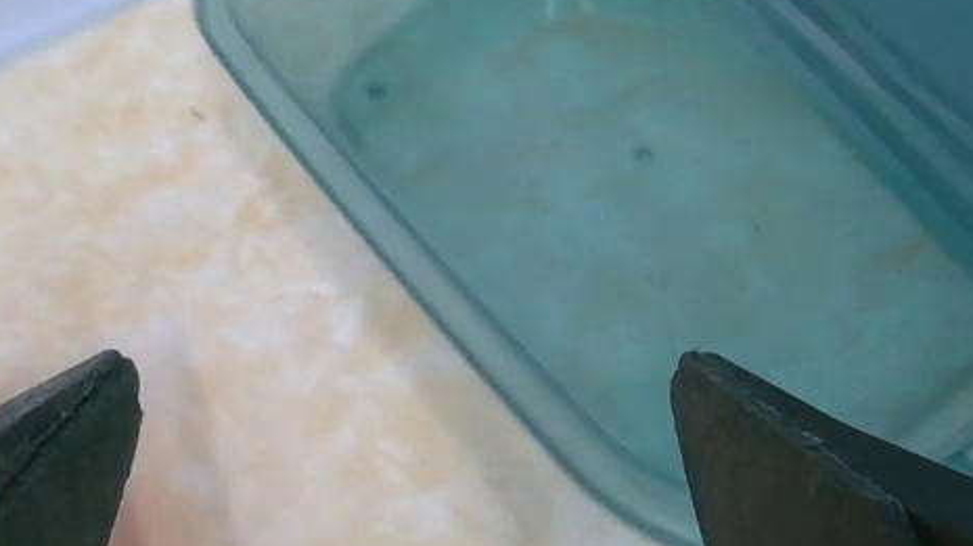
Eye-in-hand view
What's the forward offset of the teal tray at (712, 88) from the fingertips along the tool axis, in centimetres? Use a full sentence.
The teal tray at (712, 88) lies ahead of the gripper tips, along the gripper axis, by 22.9 centimetres.
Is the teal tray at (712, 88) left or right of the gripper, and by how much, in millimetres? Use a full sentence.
Centering the tool tip on the teal tray at (712, 88) calls for a sideways translation of 128 millimetres right.
